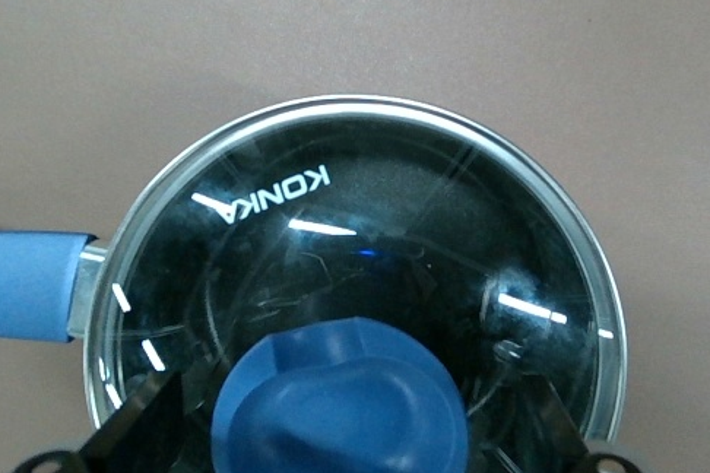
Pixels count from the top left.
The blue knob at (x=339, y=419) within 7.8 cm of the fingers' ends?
Yes.
